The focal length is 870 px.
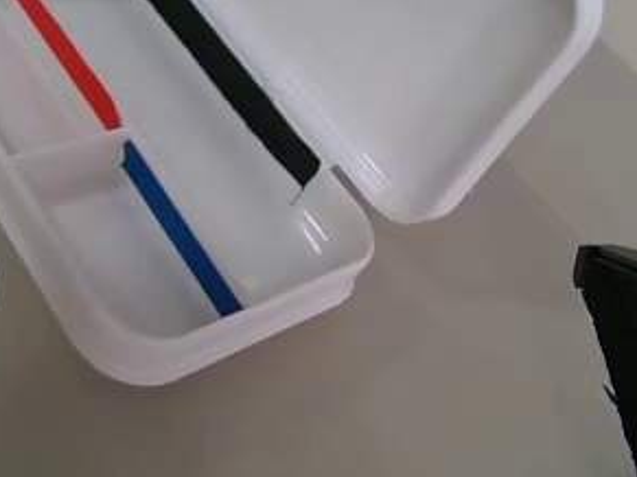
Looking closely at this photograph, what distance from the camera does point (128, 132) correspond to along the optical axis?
226 mm

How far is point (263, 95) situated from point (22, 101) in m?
0.070

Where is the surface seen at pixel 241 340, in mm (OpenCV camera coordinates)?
(-19, 25, 211)

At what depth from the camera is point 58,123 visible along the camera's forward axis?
0.779ft

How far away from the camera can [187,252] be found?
0.224 meters

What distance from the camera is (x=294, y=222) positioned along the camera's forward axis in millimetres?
247

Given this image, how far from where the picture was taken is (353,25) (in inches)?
9.06

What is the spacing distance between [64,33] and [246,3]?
56mm

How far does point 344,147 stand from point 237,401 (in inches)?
3.06

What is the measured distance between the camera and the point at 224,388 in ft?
0.701

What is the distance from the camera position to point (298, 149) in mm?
249

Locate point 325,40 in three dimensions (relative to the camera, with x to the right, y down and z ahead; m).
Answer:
(0.002, -0.055, 0.240)

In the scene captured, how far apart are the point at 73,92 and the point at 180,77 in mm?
37

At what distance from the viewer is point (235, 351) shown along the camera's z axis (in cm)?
21.3

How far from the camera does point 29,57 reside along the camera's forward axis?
247 mm

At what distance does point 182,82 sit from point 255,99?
2.5 cm

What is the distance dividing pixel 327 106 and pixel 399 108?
0.091ft

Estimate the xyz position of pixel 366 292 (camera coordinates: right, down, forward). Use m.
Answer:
(0.013, 0.015, 0.244)
